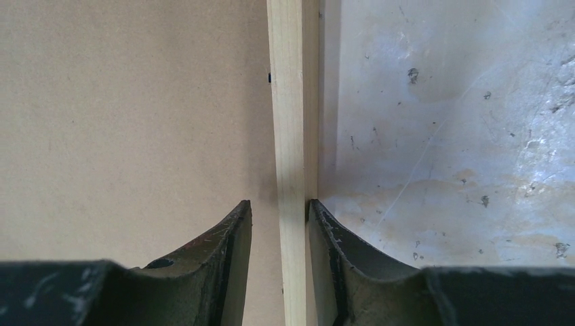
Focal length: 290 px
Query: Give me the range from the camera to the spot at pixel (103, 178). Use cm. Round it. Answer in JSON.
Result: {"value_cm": 24}
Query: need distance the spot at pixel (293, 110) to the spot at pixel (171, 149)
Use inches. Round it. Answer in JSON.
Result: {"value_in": 4}
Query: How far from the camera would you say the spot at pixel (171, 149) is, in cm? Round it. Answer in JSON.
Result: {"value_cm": 20}
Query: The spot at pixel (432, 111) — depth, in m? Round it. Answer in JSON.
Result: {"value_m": 0.11}
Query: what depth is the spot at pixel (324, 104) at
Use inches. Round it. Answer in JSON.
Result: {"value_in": 5}
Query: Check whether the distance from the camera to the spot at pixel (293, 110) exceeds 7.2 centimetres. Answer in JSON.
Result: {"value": true}
